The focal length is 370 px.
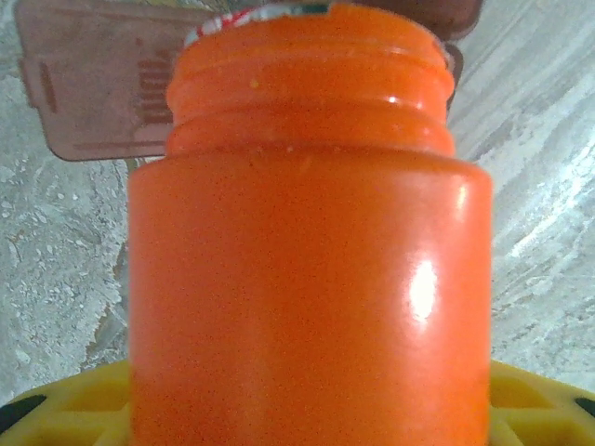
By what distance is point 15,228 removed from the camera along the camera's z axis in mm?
157

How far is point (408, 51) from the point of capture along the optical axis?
55mm

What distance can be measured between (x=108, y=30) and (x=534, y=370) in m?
0.168

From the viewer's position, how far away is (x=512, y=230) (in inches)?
3.90

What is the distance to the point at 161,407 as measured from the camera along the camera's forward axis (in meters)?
0.054

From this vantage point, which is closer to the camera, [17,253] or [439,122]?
[439,122]

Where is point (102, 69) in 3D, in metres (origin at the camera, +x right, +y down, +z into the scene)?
(-0.060, -0.047, 0.109)

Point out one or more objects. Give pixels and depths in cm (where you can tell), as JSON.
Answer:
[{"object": "orange bottle", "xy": [307, 279], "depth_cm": 4.8}, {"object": "translucent red-brown organizer", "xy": [102, 84]}]

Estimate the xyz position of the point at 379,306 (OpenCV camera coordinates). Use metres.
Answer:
(0.010, 0.011, 0.049)

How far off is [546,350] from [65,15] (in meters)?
0.177

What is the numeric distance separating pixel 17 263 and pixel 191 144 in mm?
164

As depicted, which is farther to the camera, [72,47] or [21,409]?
[72,47]

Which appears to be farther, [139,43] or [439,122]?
[139,43]

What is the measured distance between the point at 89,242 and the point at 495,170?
0.149 meters

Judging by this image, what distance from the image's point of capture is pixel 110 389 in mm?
70

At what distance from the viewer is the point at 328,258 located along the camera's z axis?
0.158ft

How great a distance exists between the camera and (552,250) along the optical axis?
0.324ft

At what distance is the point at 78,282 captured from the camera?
162 mm
